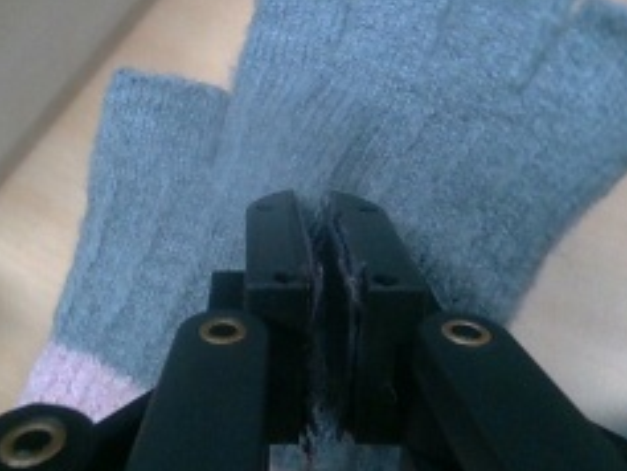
<question>how far the grey glove at (435, 85) from point (416, 202)</question>
<answer>Roughly 2.7 centimeters</answer>
<question>Point (459, 255) vs point (51, 255), which is nearer the lens?</question>
<answer>Point (459, 255)</answer>
<question>Less than 30 centimeters between the lens and the grey glove at (435, 85)?</question>
<answer>Yes</answer>
<question>depth of point (416, 85)</question>
<answer>Roughly 12.3 centimeters</answer>
<question>Of point (226, 345) and point (496, 154), which has the smaller depth?</question>
<answer>Point (226, 345)</answer>
